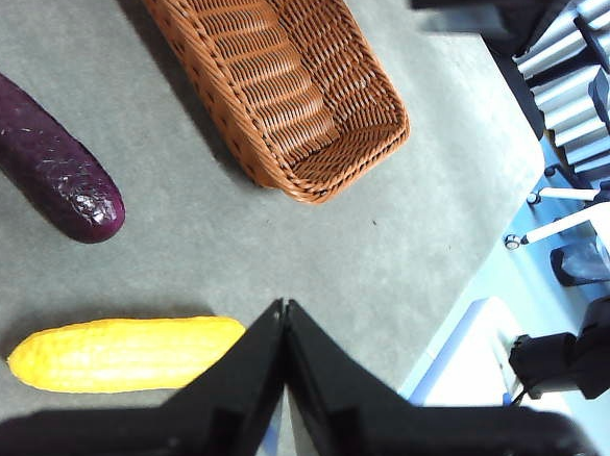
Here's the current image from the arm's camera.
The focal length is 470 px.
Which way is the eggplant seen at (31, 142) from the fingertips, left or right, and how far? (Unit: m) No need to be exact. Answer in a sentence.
For the fingers to line up with the eggplant seen at (31, 142), the hand should shift 0.13 m to the left.
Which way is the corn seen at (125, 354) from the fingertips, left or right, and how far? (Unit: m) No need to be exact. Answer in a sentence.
For the fingers to line up with the corn seen at (125, 354), the hand should shift 0.08 m to the left.
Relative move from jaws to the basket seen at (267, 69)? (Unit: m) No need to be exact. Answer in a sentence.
In gripper coordinates, the offset from the fingertips to the basket seen at (267, 69) is 0.02 m to the left, 0.05 m up and 0.33 m forward.
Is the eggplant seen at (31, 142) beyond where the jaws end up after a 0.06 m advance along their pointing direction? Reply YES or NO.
YES
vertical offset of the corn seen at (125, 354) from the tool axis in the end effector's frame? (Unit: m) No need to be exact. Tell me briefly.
Move 0.08 m down.
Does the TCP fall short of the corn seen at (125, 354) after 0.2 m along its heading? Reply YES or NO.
NO
